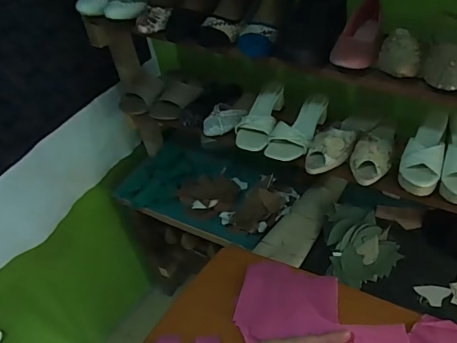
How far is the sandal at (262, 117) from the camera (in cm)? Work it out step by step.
Edge pixels: (274, 82), (245, 150)
Physical size across the view ≈ 18.7 cm
Apparent size = √((274 − 245)² + (150 − 82)²) = 74 px
Focal length ≈ 420 px
Distance from the camera = focal length × physical size ÷ apparent size = 420 × 18.7 ÷ 74 = 106.1 cm
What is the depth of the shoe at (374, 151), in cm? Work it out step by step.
Edge pixels: (388, 124), (359, 185)
Physical size across the view ≈ 15.3 cm
Apparent size = √((388 − 359)² + (185 − 124)²) = 68 px
Distance from the camera = focal length × physical size ÷ apparent size = 420 × 15.3 ÷ 68 = 94.5 cm
